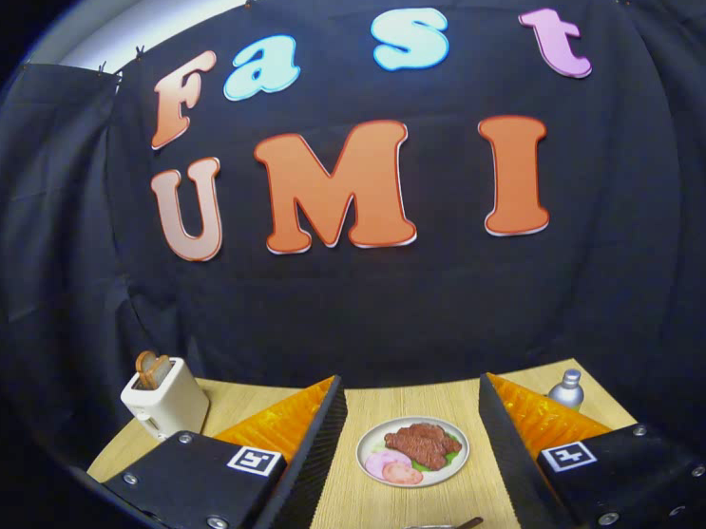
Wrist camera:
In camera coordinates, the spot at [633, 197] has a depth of 51.3 centimeters.
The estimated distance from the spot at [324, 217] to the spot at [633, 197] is 76.1 centimeters.
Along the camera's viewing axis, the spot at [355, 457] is 47.8 centimeters out.
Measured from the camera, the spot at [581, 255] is 59.8 centimeters away.
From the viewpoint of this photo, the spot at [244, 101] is 63.8 centimeters away.
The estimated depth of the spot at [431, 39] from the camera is 50.5 centimeters.
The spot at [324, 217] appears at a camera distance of 68.7 centimeters.
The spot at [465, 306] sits 69.0 centimeters from the camera.
